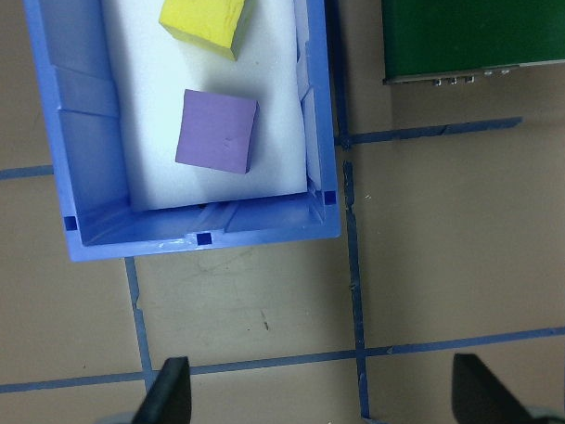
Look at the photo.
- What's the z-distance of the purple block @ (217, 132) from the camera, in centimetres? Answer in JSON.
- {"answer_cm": 34.5}
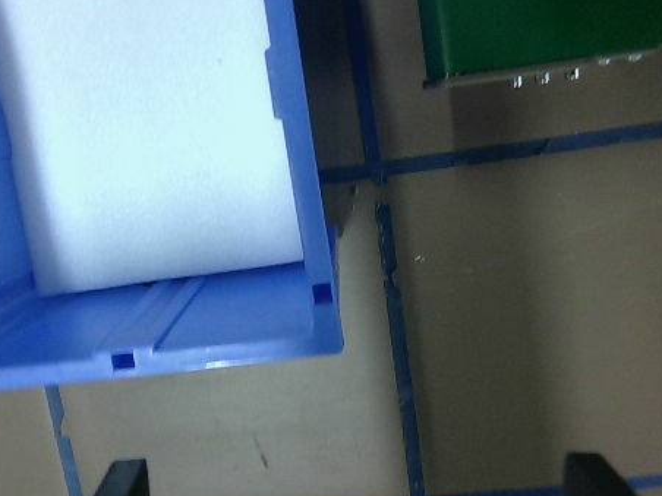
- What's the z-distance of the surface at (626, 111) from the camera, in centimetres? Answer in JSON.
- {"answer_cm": 41.0}
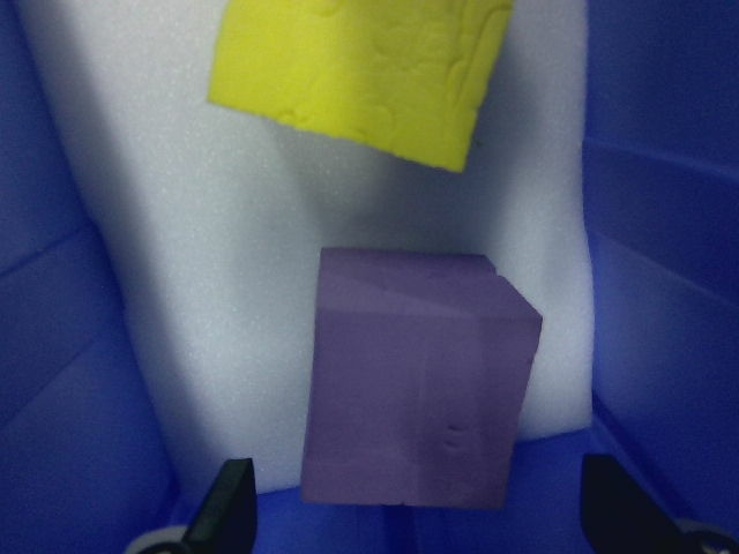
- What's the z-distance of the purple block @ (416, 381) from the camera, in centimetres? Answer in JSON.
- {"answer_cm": 14.0}
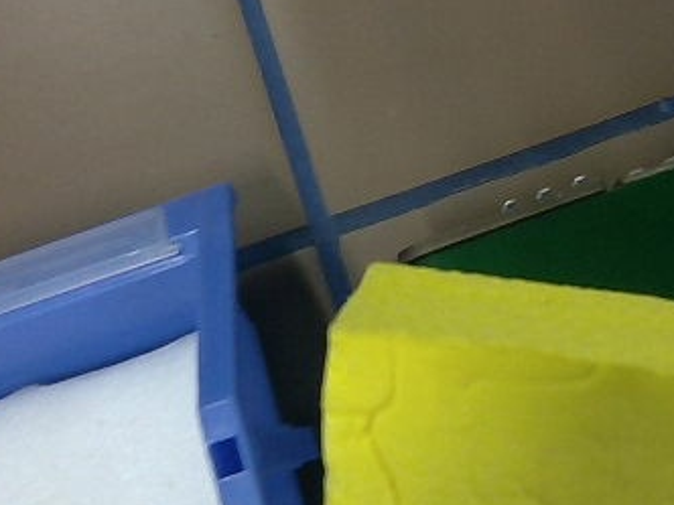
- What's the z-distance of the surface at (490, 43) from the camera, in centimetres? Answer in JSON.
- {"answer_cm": 42.6}
